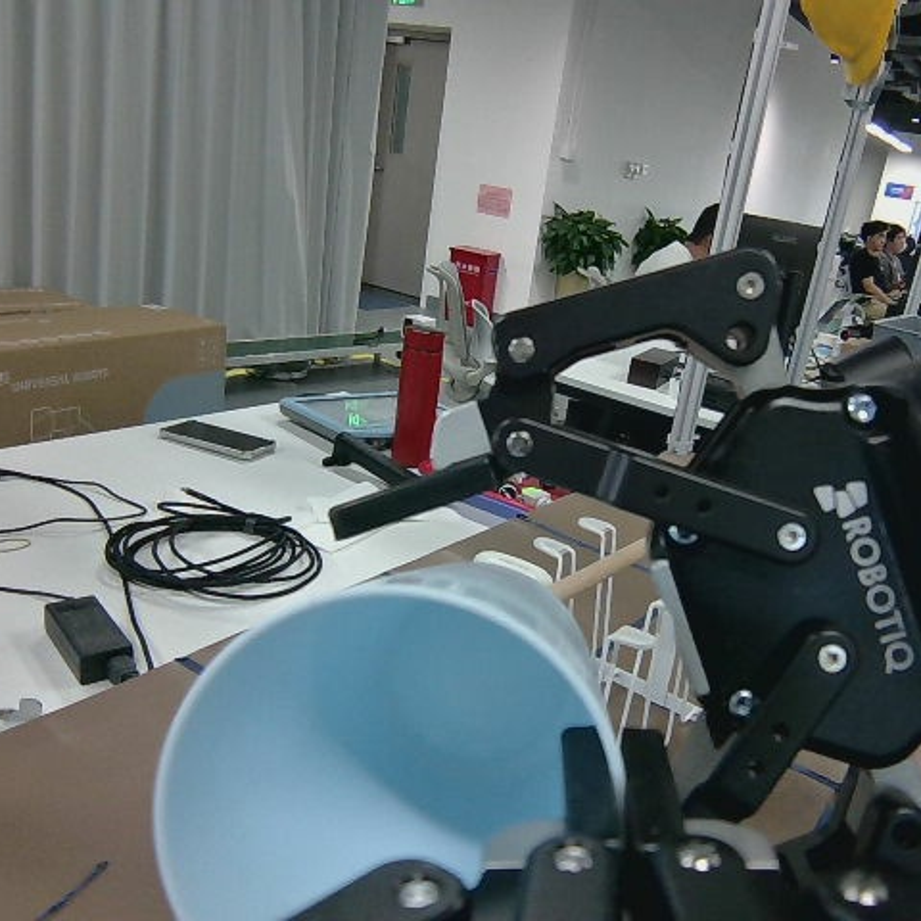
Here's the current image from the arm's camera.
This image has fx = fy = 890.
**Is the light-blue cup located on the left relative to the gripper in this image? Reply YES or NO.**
YES.

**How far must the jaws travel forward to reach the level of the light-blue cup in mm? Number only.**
40

